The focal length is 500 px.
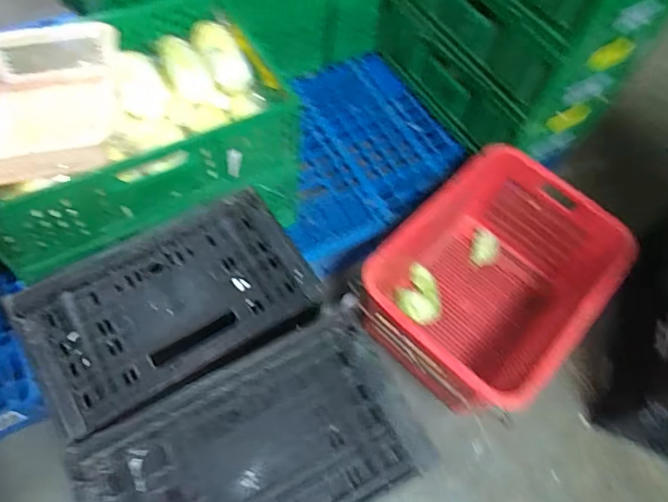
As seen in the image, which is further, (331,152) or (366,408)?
(331,152)

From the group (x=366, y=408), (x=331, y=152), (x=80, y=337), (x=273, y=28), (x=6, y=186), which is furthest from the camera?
(x=331, y=152)

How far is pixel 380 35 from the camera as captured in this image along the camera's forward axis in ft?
4.966

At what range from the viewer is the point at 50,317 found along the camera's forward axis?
687mm

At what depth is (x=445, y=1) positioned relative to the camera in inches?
51.01

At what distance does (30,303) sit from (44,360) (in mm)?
87

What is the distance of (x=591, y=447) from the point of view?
3.967 feet

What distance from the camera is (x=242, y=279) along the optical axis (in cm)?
74.6

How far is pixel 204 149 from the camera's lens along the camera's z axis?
888 mm

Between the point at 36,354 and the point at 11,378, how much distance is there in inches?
19.87

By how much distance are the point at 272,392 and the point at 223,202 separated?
31.9 centimetres

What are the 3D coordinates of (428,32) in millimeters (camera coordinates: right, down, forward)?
(264, -611, 1396)

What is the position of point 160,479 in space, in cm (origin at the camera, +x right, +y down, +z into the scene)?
(-20.3, 26.7, 58.4)

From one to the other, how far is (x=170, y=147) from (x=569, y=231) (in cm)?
104.1

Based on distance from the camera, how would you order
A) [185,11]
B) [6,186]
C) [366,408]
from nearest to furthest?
[366,408] < [6,186] < [185,11]

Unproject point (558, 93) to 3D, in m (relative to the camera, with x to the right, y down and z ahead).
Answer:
(0.568, -0.398, 1.265)

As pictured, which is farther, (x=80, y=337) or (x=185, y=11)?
(x=185, y=11)

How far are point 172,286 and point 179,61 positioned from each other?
0.595 meters

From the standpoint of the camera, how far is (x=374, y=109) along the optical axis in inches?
60.07

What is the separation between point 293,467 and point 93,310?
1.148 feet

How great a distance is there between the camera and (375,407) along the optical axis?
2.027ft

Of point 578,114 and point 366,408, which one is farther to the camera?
point 578,114

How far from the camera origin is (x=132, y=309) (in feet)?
2.339
